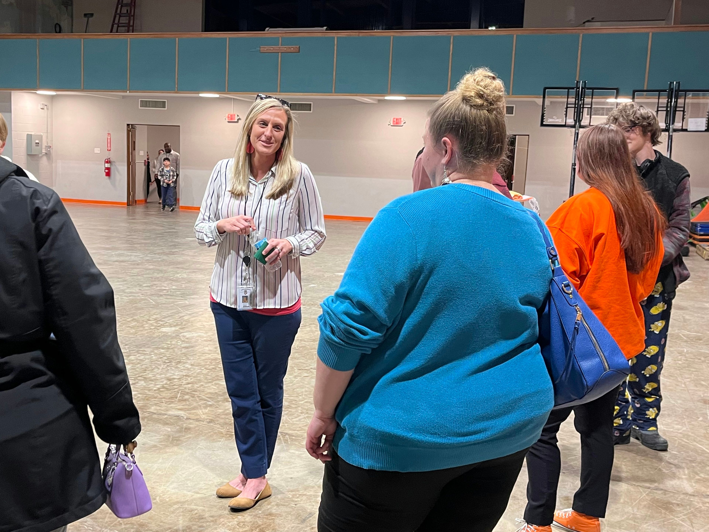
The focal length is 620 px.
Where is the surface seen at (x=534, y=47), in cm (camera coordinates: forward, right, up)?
(1379, 398, 483)

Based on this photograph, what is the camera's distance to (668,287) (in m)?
3.22

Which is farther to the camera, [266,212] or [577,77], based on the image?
[577,77]

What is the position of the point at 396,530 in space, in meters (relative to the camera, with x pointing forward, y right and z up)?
(1.36, 0.09, -0.58)

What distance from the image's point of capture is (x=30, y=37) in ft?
54.8

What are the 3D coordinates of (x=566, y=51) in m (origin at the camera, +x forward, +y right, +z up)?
(13.66, 4.64, 4.69)

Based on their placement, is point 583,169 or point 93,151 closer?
point 583,169

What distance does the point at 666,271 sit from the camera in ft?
10.5

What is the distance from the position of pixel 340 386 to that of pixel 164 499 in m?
1.76

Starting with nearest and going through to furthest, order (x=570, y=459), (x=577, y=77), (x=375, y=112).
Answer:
(x=570, y=459) < (x=577, y=77) < (x=375, y=112)

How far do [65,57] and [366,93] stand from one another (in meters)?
8.23

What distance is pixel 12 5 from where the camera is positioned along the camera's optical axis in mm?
17844

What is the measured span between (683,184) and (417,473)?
2.54 metres

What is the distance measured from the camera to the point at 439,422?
4.11 feet

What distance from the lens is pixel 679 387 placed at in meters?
4.41

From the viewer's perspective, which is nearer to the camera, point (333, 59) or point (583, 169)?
point (583, 169)

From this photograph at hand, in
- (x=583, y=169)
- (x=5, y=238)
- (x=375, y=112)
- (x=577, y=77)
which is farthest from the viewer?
(x=375, y=112)

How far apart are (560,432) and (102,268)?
6258 millimetres

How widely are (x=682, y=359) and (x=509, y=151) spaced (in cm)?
438

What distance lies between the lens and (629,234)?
7.36 feet

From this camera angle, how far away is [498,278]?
131 centimetres

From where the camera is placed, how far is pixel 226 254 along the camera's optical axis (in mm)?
2652

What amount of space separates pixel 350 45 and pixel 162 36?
5001 millimetres
